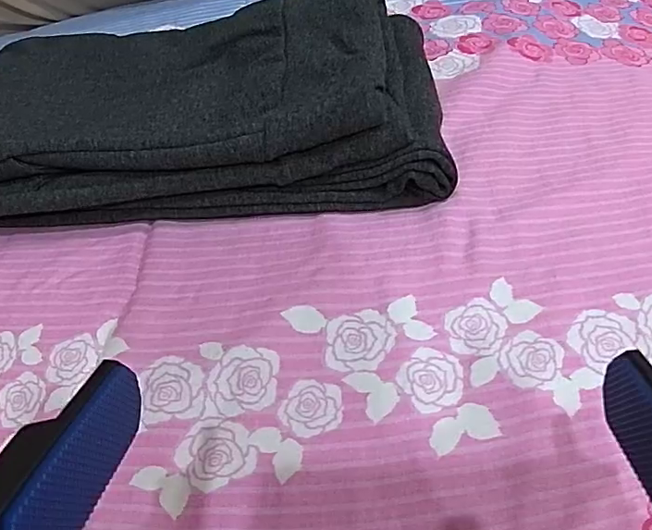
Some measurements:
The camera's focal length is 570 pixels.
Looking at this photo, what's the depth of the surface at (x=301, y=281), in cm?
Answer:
around 21.0 centimeters
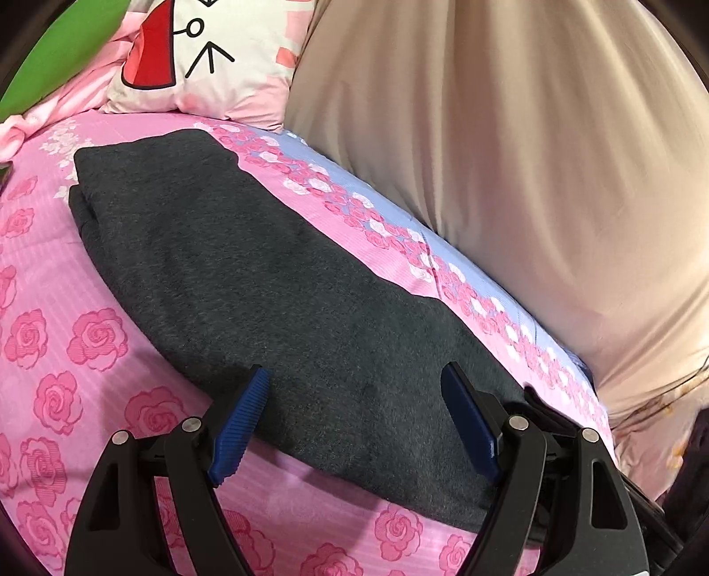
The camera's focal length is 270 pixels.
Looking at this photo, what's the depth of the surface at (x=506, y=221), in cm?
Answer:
around 40.6 centimeters
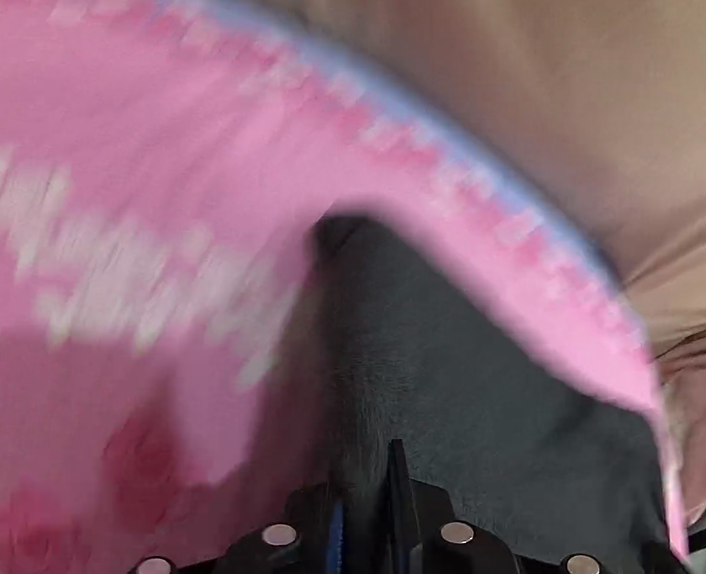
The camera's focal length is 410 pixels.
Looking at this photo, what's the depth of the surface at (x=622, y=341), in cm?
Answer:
around 59.1 centimeters
